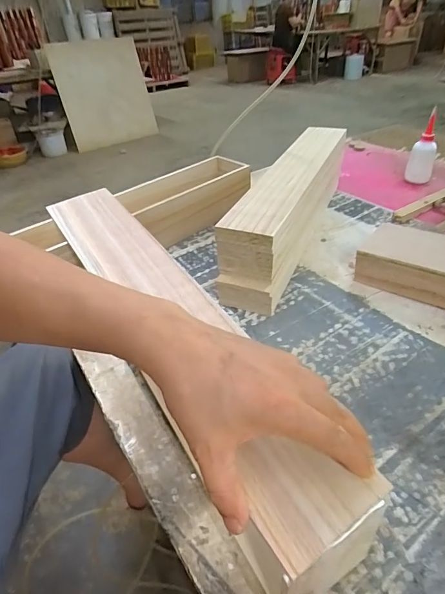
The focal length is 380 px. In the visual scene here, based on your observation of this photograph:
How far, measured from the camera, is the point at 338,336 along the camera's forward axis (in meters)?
0.571

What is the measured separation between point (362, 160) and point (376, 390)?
84.8 centimetres

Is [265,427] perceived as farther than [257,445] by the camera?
No

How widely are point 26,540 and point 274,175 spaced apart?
1.058 metres

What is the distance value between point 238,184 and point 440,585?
0.752 metres

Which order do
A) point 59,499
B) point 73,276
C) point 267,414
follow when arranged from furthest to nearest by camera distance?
point 59,499
point 73,276
point 267,414

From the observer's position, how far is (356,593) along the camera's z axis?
0.331 metres

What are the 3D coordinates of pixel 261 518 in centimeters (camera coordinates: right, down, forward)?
(2.7, 15.2, 26.0)

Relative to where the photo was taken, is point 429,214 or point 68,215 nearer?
point 68,215

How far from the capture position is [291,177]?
700 mm

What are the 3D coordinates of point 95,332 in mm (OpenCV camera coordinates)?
(-90, 25, 266)

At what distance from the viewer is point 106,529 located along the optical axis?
0.975 metres

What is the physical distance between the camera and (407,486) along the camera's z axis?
39.6 cm

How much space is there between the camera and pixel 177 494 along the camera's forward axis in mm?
410

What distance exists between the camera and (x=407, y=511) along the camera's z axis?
37.8 cm

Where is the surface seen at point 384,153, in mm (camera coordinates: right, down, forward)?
(477, -422, 1109)

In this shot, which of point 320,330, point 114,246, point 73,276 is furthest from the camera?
point 320,330

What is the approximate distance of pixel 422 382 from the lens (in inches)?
19.39

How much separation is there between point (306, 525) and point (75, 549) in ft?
3.112

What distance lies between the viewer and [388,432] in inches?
17.54

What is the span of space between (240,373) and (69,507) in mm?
1019

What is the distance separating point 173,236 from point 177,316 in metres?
0.557

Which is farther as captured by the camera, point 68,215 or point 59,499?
point 59,499
